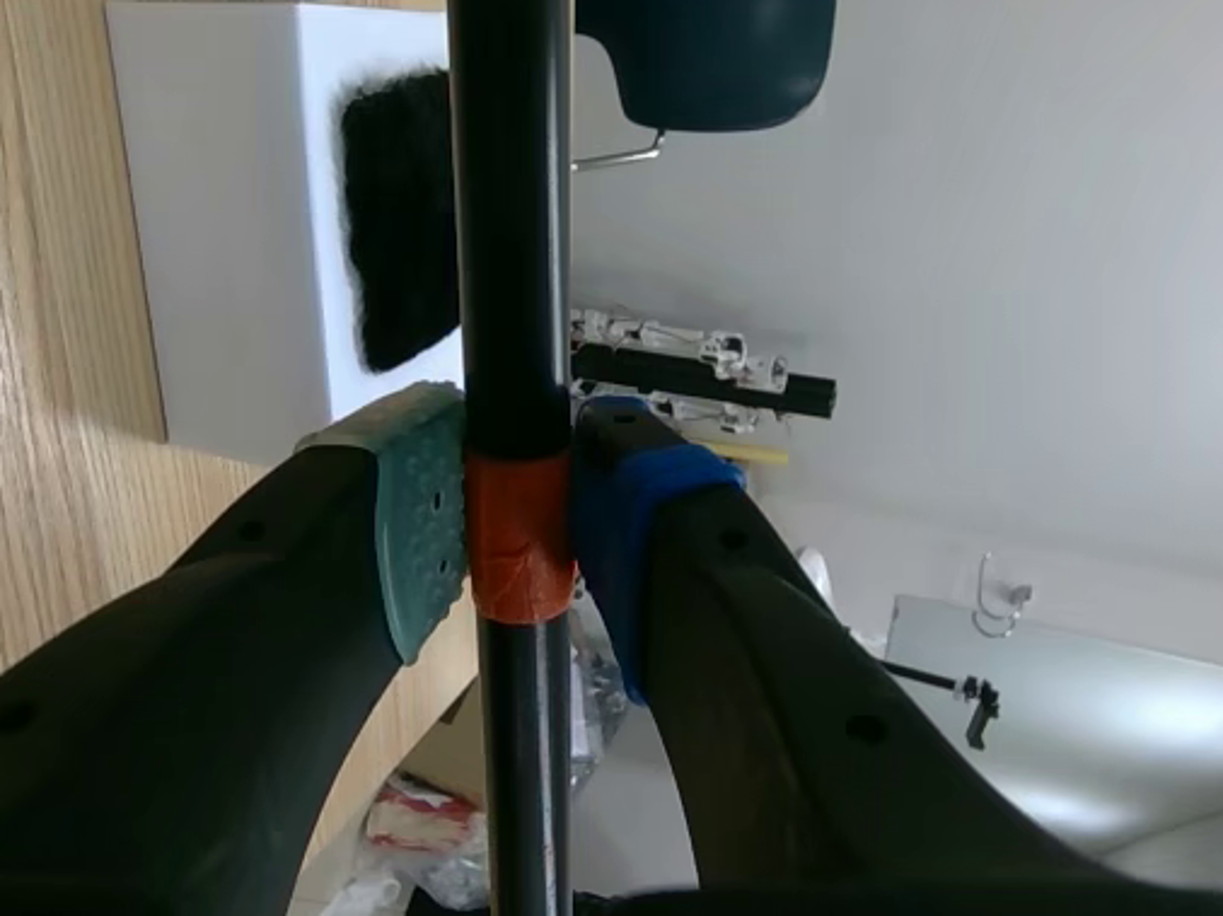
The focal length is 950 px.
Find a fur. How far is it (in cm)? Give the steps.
Position in the image: (397, 223)
Endpoints: (390, 77), (403, 362)
Apparent size = sqrt((403 - 390)**2 + (362 - 77)**2) = 285 px
Real size ~ 9.6 cm
Distance = focal length * real size / apparent size = 950 * 9.6 / 285 = 32.0 cm
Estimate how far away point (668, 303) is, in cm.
213.0
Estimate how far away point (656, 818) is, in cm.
248.5
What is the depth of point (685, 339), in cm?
192.1
